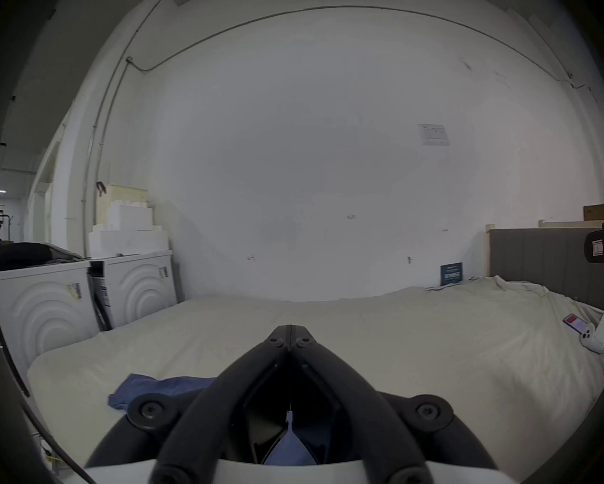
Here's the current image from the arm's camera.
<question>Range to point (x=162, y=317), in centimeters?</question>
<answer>81.0 centimeters</answer>
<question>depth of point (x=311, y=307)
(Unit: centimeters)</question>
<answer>98.0 centimeters</answer>
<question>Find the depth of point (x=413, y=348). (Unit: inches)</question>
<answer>19.4 inches</answer>
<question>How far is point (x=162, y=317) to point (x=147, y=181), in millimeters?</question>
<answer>1294 millimeters</answer>
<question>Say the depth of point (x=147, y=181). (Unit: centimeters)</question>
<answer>139.5 centimeters</answer>
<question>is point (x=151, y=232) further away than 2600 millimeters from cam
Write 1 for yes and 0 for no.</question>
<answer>0</answer>
